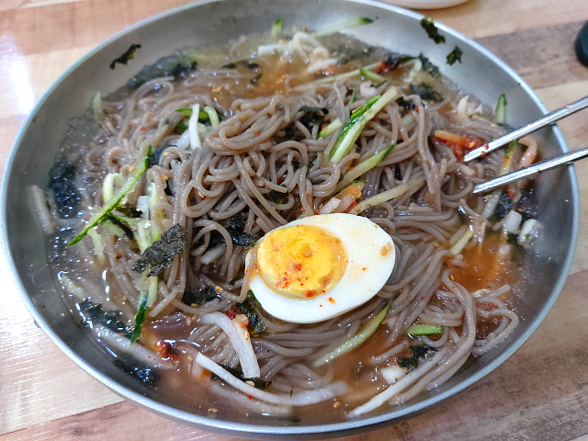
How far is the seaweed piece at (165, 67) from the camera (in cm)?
24.0
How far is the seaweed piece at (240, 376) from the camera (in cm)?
14.3
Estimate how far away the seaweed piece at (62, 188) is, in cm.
19.3
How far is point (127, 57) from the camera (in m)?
0.234
